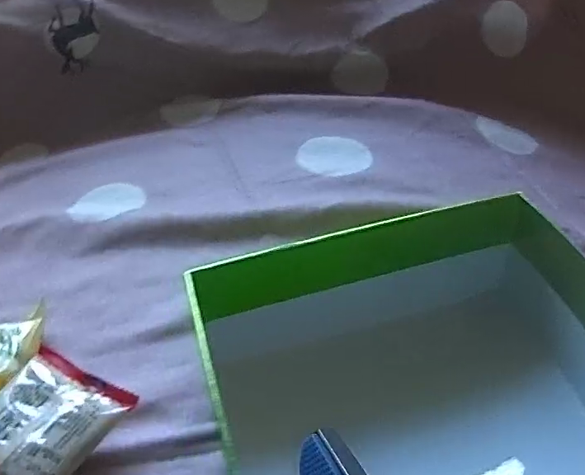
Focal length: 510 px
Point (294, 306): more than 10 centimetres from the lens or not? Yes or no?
yes
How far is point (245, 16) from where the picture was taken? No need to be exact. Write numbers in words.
fifty-six centimetres
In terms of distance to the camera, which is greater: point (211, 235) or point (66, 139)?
point (66, 139)
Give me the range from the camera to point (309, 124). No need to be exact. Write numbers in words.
fifty centimetres
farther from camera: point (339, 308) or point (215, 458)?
point (339, 308)
